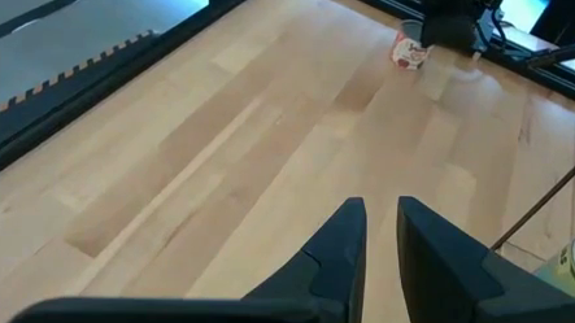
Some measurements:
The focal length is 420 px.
How far from the camera would you say the surface at (182,0) is?
222.0 cm from the camera.
What's the distance to the surface at (60,205) from the camera position?
Around 46.5 cm.
Say the depth of the surface at (61,53).
184.2 cm, roughly.
i need the depth for the surface at (183,55)
Somewhere near 63.8 cm.
am i right that the surface at (266,210) is further from camera than the surface at (519,169)
(Y/N)
N
